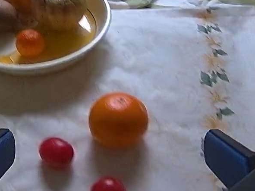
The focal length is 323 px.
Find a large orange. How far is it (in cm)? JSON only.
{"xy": [118, 119], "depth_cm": 28.7}
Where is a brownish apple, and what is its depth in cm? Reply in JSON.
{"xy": [58, 2], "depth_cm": 38.1}
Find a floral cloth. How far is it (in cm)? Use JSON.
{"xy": [189, 68], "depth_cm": 38.7}
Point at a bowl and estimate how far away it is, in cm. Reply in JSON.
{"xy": [100, 27], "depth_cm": 41.1}
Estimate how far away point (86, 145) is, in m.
0.31
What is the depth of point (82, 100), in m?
0.35
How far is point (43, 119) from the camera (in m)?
0.33
